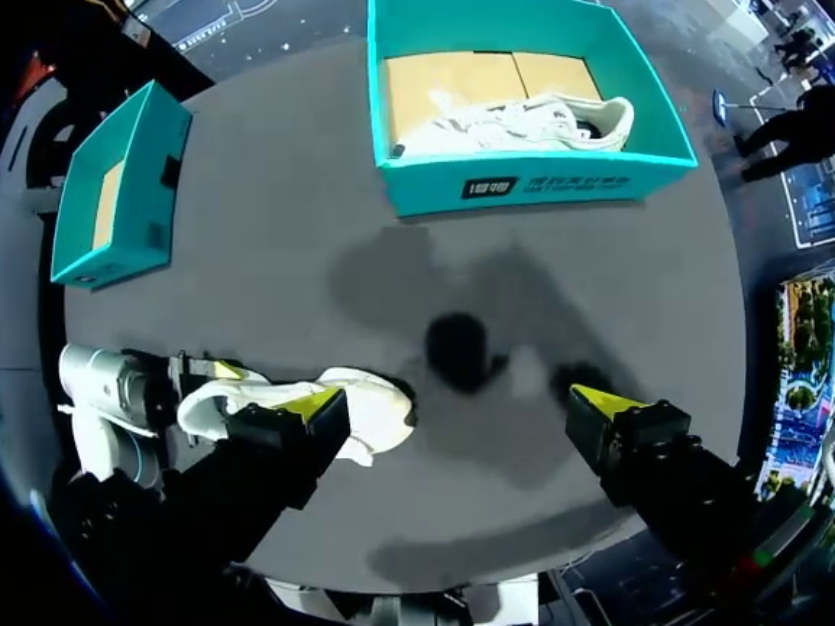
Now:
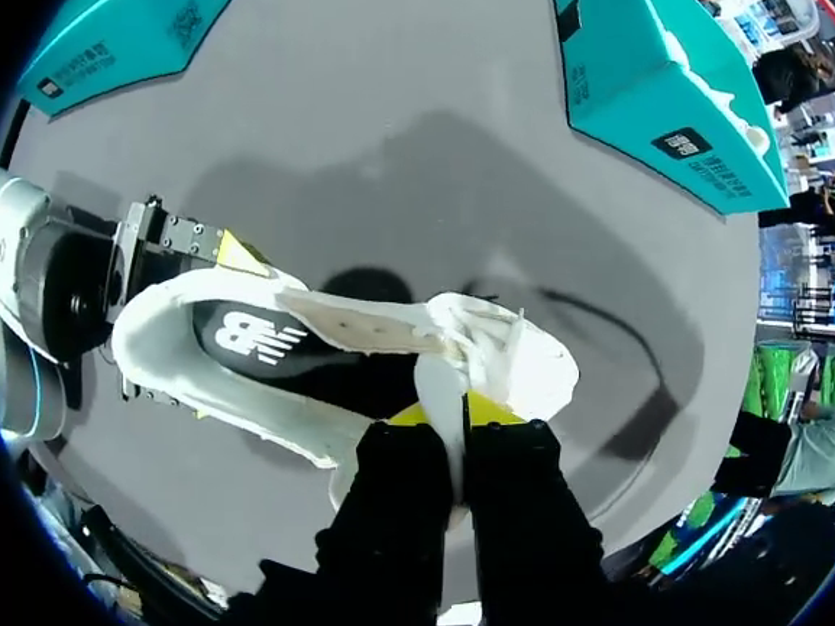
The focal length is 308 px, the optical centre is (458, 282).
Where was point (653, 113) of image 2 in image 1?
[428, 188]
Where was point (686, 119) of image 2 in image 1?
[456, 177]
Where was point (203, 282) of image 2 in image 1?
[209, 388]
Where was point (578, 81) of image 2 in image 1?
hidden
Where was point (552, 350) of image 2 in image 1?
[375, 399]
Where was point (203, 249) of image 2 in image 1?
[209, 371]
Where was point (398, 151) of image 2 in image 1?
[287, 290]
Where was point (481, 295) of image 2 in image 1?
[353, 365]
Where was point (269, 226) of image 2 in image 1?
[241, 349]
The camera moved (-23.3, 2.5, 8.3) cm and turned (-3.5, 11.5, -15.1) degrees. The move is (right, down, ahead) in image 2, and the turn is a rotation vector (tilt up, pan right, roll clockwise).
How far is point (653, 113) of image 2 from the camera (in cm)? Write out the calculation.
Same point in image 1: (428, 188)
Lens distortion: too large to triangulate
Estimated depth ~ 20.2 cm
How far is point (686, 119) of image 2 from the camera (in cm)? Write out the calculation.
Same point in image 1: (456, 177)
Lens distortion: too large to triangulate
Estimated depth ~ 18.9 cm
